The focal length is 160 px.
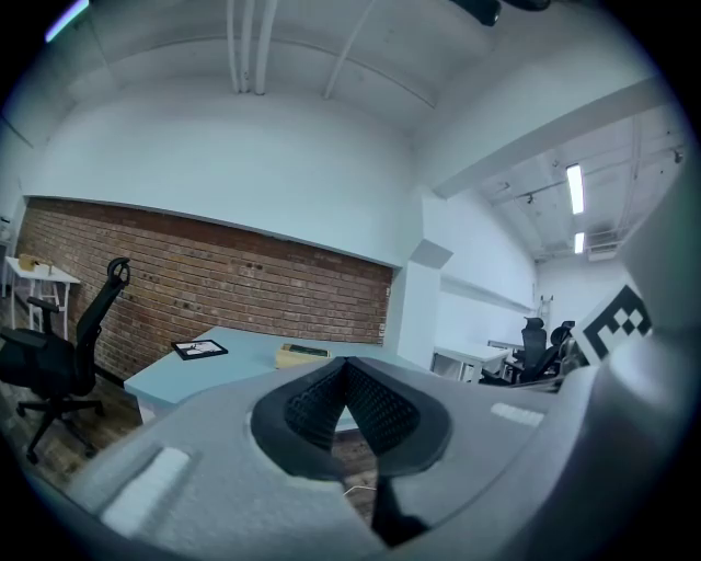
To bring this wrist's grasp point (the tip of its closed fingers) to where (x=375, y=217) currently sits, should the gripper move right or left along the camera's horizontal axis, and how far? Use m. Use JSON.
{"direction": "right", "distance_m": 0.214}

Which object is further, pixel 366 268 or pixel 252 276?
pixel 366 268

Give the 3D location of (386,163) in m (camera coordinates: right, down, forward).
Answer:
(0.371, -1.094, 1.379)

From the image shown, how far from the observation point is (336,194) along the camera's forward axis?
115.2 cm

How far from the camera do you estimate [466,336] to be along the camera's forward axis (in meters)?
1.847

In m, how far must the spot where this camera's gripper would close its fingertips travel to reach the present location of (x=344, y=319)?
1.153

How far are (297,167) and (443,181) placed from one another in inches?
46.24

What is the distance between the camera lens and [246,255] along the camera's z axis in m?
1.011

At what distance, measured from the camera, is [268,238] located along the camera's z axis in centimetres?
107.4

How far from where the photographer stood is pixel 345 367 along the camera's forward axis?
0.330 feet

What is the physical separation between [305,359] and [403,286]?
0.948 metres

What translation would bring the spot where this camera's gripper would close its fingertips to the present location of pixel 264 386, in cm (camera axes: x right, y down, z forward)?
(-4.8, -0.1, -4.3)

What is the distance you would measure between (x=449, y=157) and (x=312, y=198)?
1.218m

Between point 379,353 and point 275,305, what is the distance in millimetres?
779

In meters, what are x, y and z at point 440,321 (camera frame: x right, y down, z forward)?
(1.041, 0.485, 1.669)

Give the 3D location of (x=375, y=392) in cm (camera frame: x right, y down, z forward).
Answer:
(1.5, 6.1, 7.7)

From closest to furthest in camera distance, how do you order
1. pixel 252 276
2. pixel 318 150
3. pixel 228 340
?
pixel 228 340 < pixel 252 276 < pixel 318 150

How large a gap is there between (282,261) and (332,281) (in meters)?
0.388

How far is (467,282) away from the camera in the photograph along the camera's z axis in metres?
1.729

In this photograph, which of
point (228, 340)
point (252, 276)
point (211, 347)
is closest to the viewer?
point (211, 347)

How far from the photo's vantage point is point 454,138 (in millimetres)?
1045

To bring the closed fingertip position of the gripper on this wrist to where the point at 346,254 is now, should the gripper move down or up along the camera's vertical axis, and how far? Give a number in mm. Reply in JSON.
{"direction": "up", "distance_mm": 225}

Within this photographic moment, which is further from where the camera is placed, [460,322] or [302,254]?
[460,322]

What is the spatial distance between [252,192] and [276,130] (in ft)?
2.030

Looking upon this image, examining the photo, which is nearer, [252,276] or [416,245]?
[252,276]

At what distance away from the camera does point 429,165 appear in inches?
51.72

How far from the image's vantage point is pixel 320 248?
1210 mm
